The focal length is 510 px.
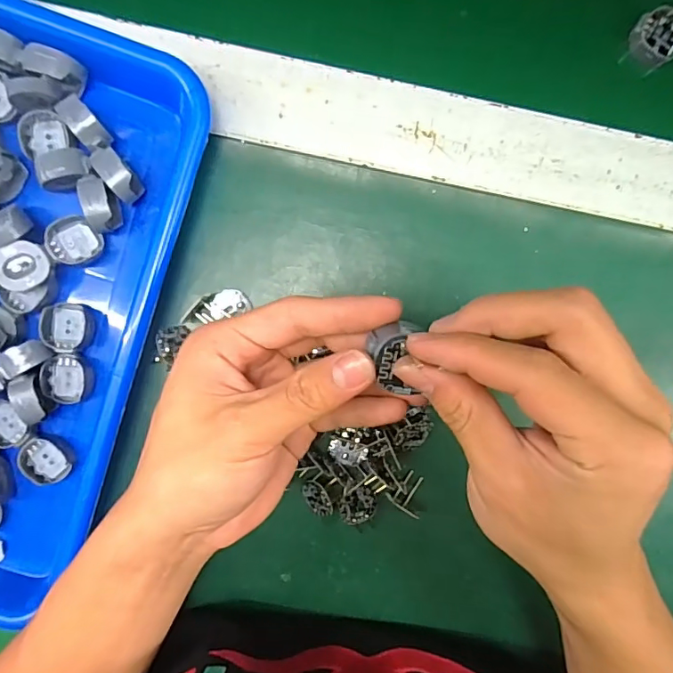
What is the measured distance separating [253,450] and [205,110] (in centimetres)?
18.7

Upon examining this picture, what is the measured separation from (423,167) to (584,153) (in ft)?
0.313

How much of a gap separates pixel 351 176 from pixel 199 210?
3.60 inches

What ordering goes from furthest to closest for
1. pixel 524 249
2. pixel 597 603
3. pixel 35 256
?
pixel 524 249 → pixel 35 256 → pixel 597 603

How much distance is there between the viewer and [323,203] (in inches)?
12.25

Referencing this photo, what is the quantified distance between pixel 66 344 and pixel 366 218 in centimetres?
19.0

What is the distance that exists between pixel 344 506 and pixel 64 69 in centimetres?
28.5

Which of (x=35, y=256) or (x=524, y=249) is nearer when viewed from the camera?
(x=35, y=256)

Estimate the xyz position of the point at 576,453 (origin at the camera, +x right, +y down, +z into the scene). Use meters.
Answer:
(0.077, 0.037, 0.158)

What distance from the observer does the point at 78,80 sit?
0.949 ft

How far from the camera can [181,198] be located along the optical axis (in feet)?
0.931

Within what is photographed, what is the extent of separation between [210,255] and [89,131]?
0.086 meters

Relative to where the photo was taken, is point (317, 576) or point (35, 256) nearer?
point (35, 256)

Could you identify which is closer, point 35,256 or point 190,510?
point 190,510

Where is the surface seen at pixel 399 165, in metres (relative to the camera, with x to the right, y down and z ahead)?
(0.037, -0.100, 0.307)

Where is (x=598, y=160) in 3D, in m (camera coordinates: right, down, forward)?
(0.155, -0.103, 0.306)

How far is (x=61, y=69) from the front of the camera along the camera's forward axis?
10.99 inches

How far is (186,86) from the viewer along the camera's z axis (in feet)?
0.902

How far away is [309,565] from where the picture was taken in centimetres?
31.9

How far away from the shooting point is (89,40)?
0.276 metres

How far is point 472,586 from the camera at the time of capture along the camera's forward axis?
1.035ft

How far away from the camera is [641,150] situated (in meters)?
0.305

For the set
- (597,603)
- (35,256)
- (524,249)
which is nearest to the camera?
(597,603)
